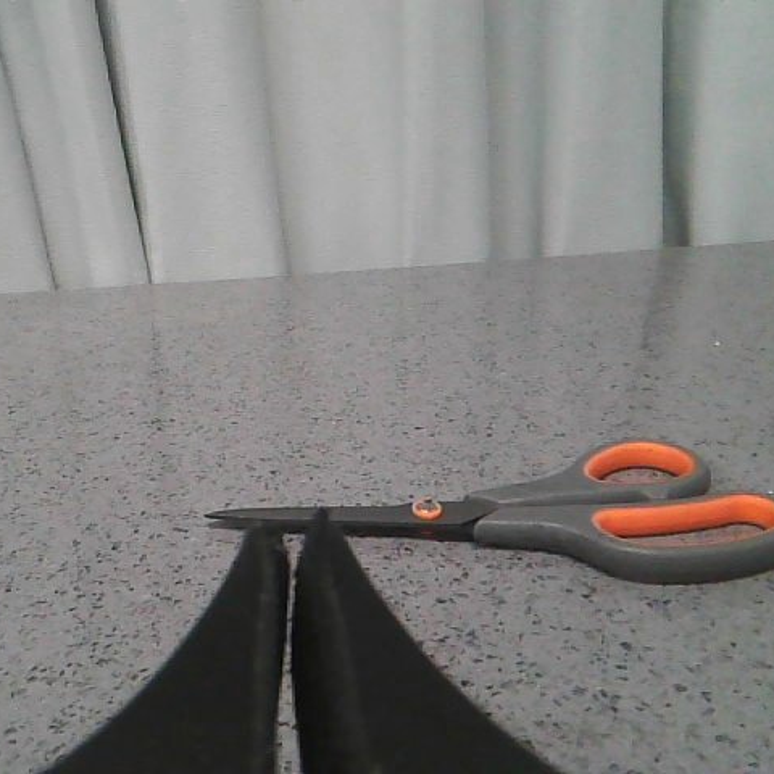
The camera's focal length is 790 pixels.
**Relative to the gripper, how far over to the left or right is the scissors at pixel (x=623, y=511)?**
Maybe 0.115 m right.

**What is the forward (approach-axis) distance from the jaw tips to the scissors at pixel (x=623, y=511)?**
Approx. 0.139 m.

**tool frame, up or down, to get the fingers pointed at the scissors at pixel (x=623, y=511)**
Shift down.

